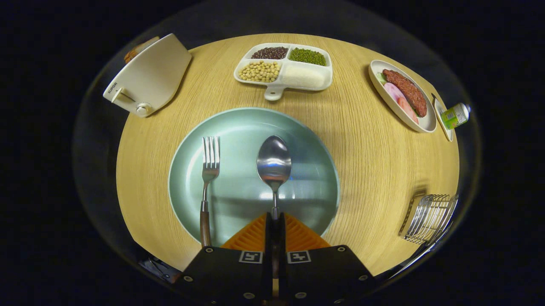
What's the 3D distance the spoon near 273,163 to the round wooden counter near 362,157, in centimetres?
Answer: about 12.2 centimetres
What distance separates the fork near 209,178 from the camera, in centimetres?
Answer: about 16.5 centimetres
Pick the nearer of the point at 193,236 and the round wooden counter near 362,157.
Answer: the point at 193,236
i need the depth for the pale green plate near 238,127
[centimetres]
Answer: about 17.2 centimetres
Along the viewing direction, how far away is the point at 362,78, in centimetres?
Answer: about 18.6 centimetres
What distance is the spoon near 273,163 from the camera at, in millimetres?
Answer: about 151 millimetres
